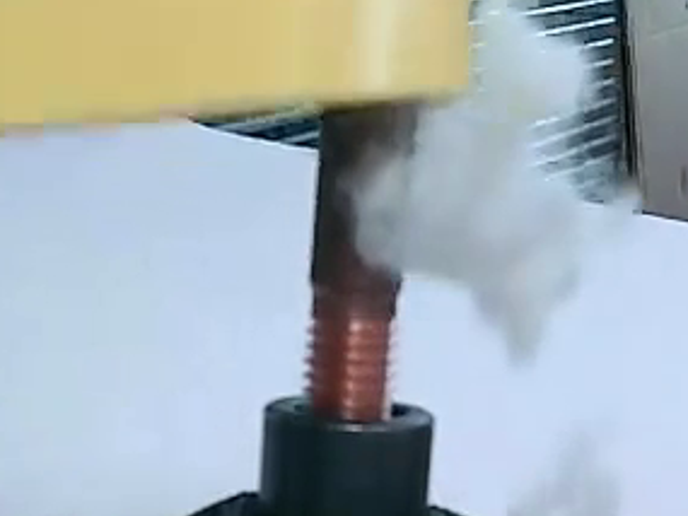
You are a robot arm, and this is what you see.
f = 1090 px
<question>Which one's nearer, point (x=35, y=488) or point (x=119, y=401)?</question>
<answer>Point (x=35, y=488)</answer>
<question>how far point (x=42, y=425) from point (x=59, y=507)
A rough figure will do.</question>
<answer>48 millimetres</answer>
<question>nearer the camera? point (x=59, y=507) or point (x=348, y=172)</question>
<answer>Point (x=348, y=172)</answer>
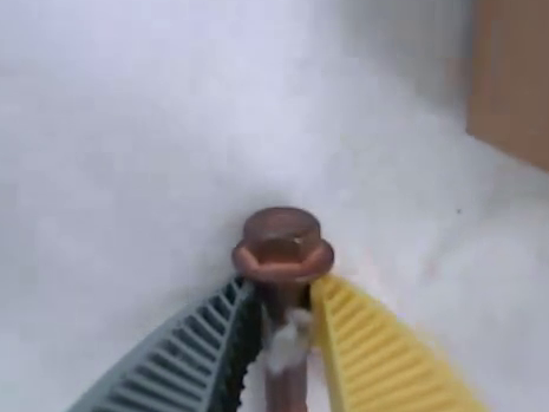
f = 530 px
<question>Which one's nearer, the copper bolt at (x=282, y=248) or point (x=102, y=337)?</question>
<answer>The copper bolt at (x=282, y=248)</answer>
<question>how far the copper bolt at (x=282, y=248) from point (x=102, y=281)
A rough figure will do.</question>
<answer>48 millimetres</answer>
